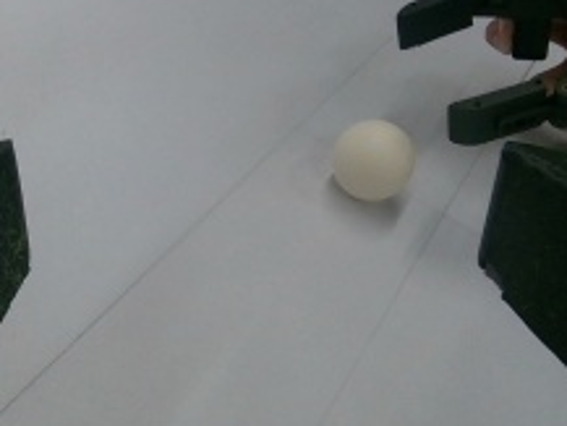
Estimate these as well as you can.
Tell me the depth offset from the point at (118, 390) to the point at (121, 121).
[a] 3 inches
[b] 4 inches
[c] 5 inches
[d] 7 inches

[b]

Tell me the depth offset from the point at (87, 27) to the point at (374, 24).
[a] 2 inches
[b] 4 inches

[b]

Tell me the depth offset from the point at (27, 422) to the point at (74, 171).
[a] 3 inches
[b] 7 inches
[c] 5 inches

[a]

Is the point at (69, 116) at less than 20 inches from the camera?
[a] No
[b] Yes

[b]

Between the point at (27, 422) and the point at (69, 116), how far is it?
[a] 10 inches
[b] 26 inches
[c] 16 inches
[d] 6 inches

[d]

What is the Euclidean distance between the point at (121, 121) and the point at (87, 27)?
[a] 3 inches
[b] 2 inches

[a]

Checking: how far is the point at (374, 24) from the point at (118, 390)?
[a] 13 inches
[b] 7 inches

[a]

